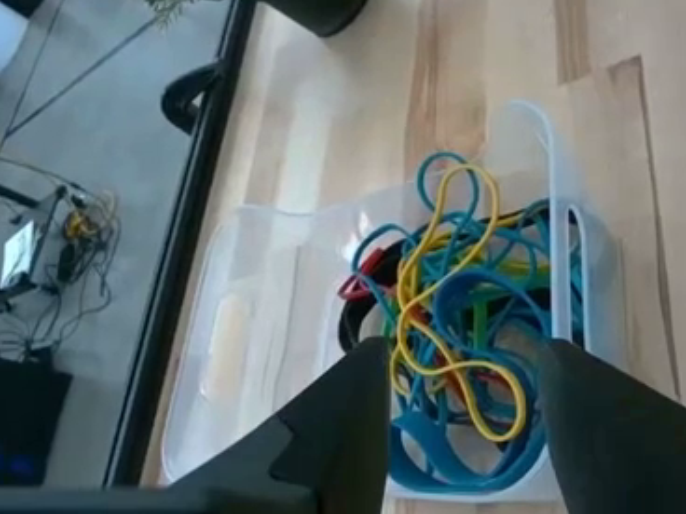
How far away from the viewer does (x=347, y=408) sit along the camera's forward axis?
76 mm

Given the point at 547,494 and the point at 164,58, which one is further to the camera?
the point at 164,58

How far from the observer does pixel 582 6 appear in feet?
1.029

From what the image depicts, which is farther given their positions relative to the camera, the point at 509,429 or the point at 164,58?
the point at 164,58

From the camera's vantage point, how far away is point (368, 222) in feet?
1.215

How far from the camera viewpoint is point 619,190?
0.846 ft

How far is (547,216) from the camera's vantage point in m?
0.255

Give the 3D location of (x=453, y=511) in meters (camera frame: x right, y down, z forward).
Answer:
(0.048, 0.111, 0.258)

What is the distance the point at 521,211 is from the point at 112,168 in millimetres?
3113

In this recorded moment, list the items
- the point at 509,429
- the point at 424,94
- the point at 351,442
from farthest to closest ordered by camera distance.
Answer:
the point at 424,94, the point at 509,429, the point at 351,442

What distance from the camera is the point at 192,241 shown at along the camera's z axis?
1.657 feet

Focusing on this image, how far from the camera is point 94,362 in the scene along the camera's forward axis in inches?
97.29

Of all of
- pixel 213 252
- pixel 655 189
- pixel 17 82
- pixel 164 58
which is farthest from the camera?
pixel 17 82

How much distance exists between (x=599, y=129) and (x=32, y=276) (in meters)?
3.153

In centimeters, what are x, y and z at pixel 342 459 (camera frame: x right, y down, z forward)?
(0.0, 2.2, 6.6)

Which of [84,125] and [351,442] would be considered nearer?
[351,442]

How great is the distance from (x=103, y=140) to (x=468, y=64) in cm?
332.0

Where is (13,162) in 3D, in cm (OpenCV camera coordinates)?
(-214.8, -62.0, 421.9)

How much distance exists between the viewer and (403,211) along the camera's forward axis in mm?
351

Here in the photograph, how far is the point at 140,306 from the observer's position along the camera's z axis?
7.841ft

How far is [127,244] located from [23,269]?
2.267 ft

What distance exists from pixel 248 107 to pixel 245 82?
0.037 metres

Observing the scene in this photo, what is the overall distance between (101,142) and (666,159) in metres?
3.463
